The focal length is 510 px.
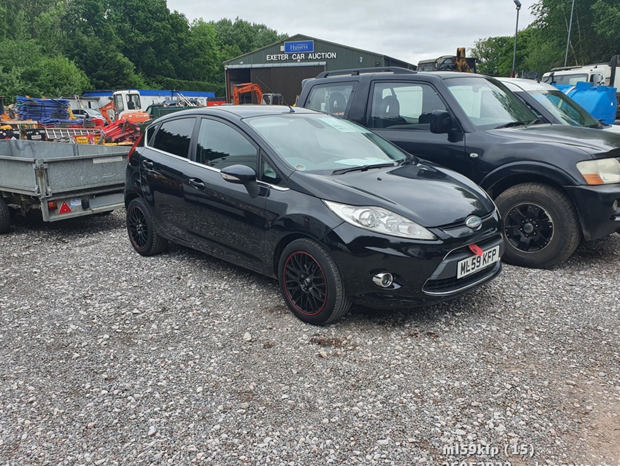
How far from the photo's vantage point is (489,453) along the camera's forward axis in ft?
7.56

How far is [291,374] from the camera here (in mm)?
3326

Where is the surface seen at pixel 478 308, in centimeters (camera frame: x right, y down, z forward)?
(139, 62, 416)

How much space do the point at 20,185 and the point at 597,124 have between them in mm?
7920

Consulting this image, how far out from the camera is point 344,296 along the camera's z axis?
3789 millimetres

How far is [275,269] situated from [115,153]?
14.9 feet

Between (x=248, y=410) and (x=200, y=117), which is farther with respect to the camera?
(x=200, y=117)

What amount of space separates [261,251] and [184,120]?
191cm

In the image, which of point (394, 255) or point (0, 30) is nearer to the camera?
point (0, 30)

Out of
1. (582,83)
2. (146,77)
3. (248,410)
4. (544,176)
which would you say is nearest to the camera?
(248,410)

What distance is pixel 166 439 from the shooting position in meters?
2.74

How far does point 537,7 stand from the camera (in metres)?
0.77

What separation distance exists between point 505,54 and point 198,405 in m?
2.65

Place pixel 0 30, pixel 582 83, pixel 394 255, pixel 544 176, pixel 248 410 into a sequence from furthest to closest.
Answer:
pixel 582 83, pixel 544 176, pixel 394 255, pixel 248 410, pixel 0 30

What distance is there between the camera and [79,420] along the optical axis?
117 inches

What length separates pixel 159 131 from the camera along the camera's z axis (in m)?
5.63

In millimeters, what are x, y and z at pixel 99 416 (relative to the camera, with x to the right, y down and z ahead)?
(-1237, 1077, 3000)

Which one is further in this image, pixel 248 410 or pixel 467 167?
pixel 467 167

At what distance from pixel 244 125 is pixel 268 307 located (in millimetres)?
1645

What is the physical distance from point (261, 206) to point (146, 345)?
141 centimetres

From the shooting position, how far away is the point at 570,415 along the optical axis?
8.29ft

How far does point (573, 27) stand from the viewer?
76cm

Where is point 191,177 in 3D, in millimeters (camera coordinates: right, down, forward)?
(-1134, -528, 4893)
